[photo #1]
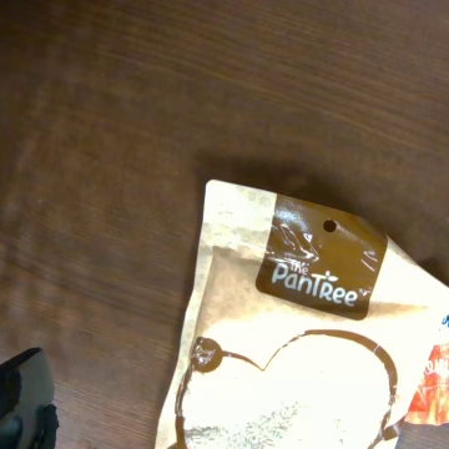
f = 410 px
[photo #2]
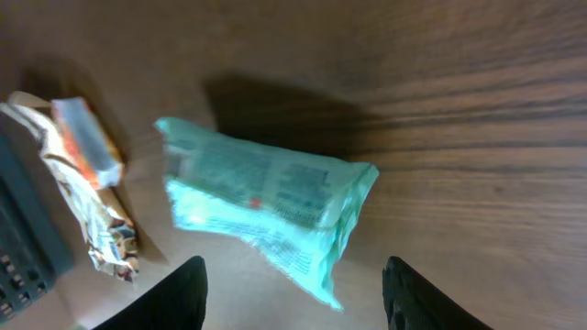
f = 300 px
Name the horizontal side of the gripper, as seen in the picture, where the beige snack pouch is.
left
